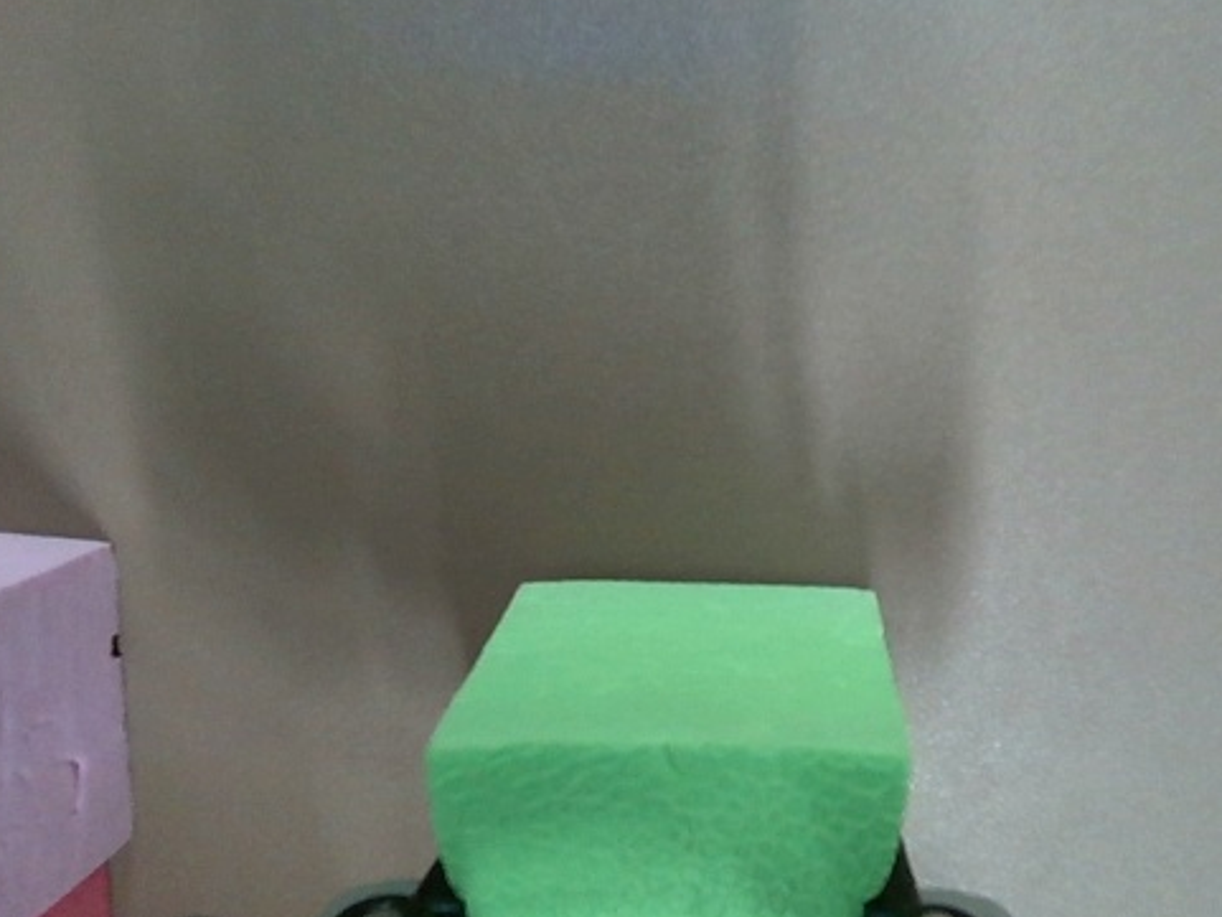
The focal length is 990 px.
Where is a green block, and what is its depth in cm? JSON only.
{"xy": [669, 765], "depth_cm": 11.5}
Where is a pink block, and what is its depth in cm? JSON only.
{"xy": [24, 689], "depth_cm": 15.6}
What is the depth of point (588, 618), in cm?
15.1
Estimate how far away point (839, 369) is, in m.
0.165
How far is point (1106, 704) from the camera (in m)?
0.177
